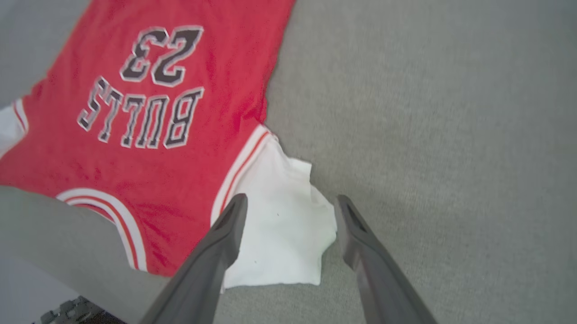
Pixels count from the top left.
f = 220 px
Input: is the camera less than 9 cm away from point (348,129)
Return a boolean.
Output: False
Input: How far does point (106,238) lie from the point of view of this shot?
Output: About 23.6 cm
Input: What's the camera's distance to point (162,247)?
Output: About 21.7 cm
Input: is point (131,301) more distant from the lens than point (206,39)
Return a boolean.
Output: False
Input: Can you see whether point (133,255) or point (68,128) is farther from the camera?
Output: Point (68,128)
